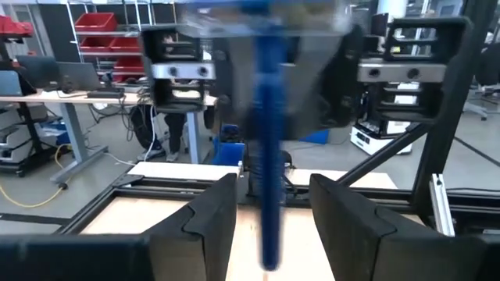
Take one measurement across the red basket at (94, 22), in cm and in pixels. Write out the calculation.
Actual size ≈ 75.7 cm
Opposite edges: (76, 22), (116, 22)
Size in pixels = 116 − 76 = 40 px
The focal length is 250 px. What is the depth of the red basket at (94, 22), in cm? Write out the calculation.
Depth = focal length × actual size / size in pixels = 250 × 75.7 / 40 = 473.1 cm
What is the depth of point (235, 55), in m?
0.12
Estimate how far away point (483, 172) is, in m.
2.41
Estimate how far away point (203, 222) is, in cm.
6.5
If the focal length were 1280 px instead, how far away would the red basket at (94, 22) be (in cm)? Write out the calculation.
Depth = focal length × actual size / size in pixels = 1280 × 75.7 / 40 = 2422.4 cm
